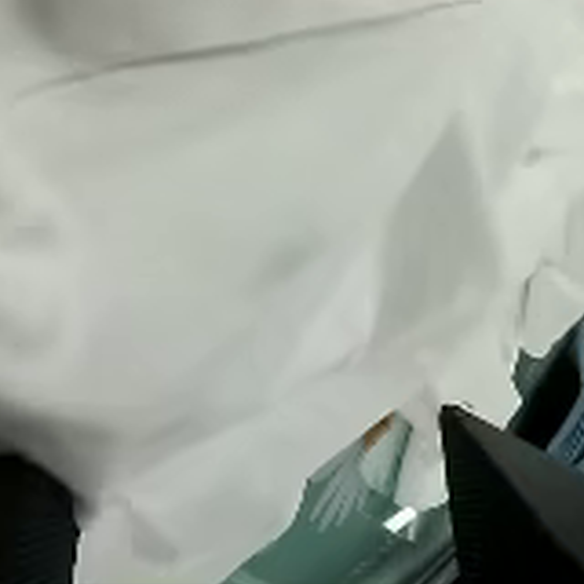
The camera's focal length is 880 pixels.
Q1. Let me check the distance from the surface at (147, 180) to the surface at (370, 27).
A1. 9.0 cm.

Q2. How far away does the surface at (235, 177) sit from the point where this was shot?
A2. 22.2 cm.

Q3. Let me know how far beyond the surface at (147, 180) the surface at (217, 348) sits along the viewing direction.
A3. 5.2 cm.

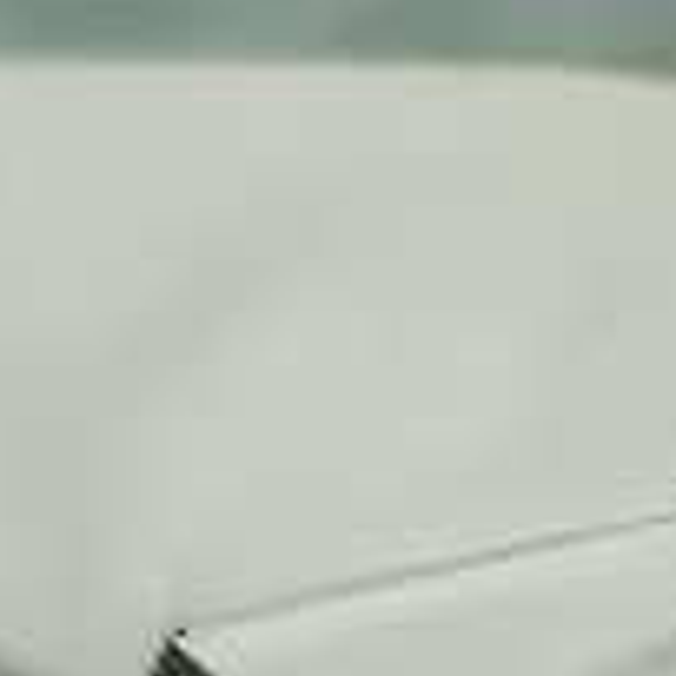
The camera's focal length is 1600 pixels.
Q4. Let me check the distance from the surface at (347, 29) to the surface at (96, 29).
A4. 6.1 cm.

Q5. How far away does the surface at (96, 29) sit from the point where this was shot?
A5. 29.6 cm.

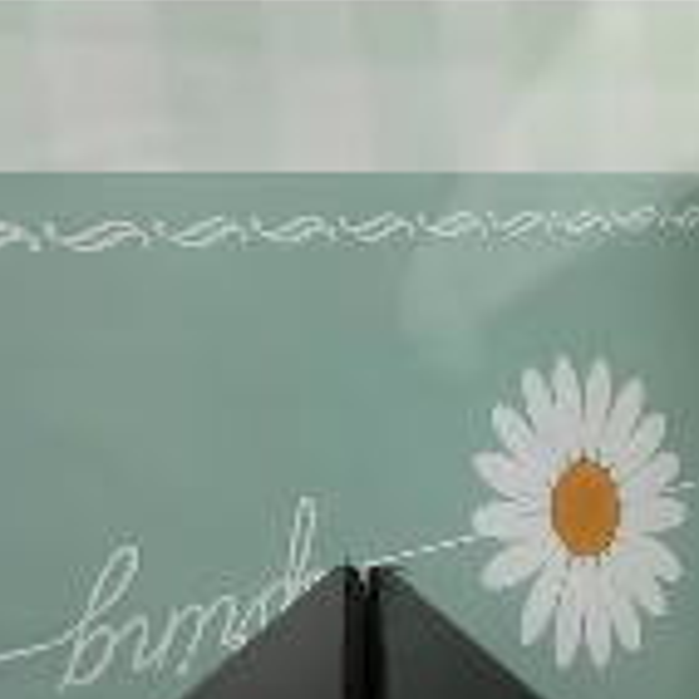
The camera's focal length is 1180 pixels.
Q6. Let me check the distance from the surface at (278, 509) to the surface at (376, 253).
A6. 9.7 cm.

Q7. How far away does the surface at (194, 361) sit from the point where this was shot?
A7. 36.2 cm.

